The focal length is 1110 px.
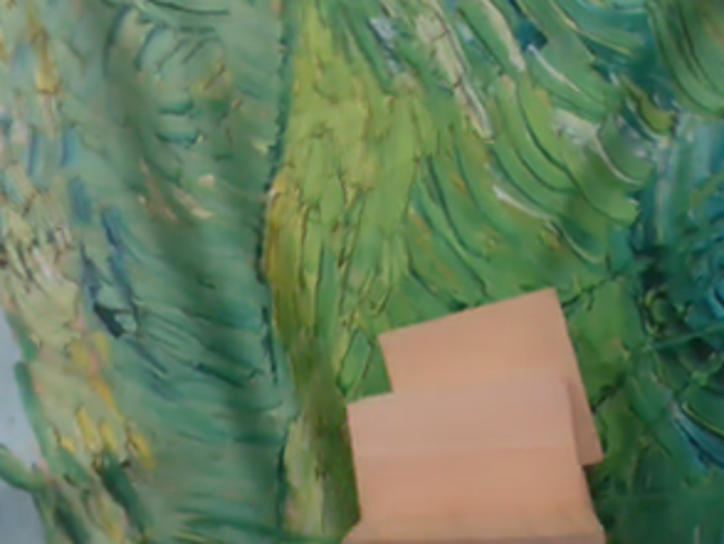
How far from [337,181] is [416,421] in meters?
0.148

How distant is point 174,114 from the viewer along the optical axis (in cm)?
43.1

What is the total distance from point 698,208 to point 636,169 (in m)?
0.028

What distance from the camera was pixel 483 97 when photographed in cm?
42.2

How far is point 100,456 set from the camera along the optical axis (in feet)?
1.392

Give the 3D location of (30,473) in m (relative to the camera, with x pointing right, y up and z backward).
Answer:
(-0.120, -0.073, -0.426)

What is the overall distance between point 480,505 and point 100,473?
0.180 m

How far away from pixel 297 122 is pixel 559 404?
17.9cm

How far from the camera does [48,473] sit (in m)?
0.426

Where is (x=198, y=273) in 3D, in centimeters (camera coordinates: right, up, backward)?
(-6.0, 0.0, -42.5)

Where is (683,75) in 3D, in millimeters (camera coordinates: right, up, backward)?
(122, 75, -413)

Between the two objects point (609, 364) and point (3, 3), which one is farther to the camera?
point (3, 3)

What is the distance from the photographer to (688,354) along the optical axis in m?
0.405

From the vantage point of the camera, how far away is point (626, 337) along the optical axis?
408 millimetres

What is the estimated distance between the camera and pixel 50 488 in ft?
1.395

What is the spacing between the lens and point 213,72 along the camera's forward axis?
1.414 feet

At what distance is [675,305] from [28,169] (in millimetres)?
248

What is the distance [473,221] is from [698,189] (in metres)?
0.086

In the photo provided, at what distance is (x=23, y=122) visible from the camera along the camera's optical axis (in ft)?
1.441
